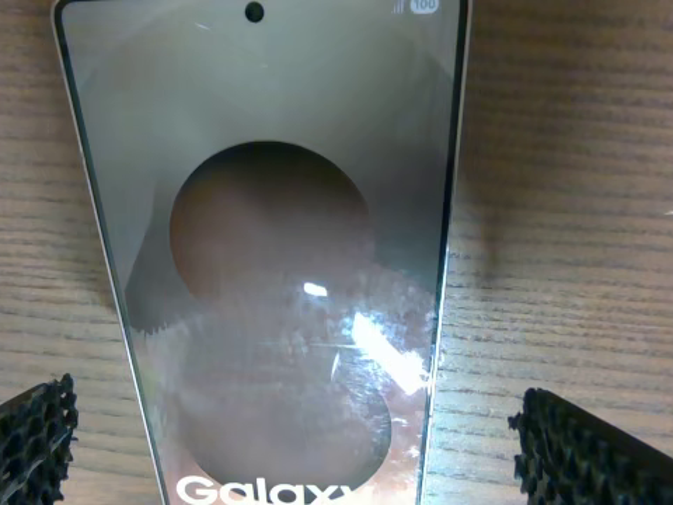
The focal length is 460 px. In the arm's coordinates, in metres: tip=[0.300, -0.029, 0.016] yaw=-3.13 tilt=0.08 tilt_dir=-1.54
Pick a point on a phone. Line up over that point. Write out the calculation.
Phone: pixel (265, 110)
Spot straight below the gripper: (301, 362)
Gap right in the image ~ -0.007 m
Gap up in the image ~ 0.060 m
Image right, in the arm's axes = (cos(yaw), sin(yaw)) = (cos(-3.13), sin(-3.13)) = (-1.000, -0.012)
Image up, in the arm's axes = (-sin(yaw), cos(yaw)) = (0.012, -1.000)
Move = gap right * image right + gap up * image up = -0.007 * (-1.000, -0.012) + 0.060 * (0.012, -1.000) = (0.008, -0.060) m
Goal = tip + move = (0.300, -0.029) + (0.008, -0.060) = (0.308, -0.089) m
Distance to move = sqrt(0.008**2 + (-0.060)**2) = 0.061 m
Already lined up (within 0.02 m)? 0.061 >= 0.02, so no
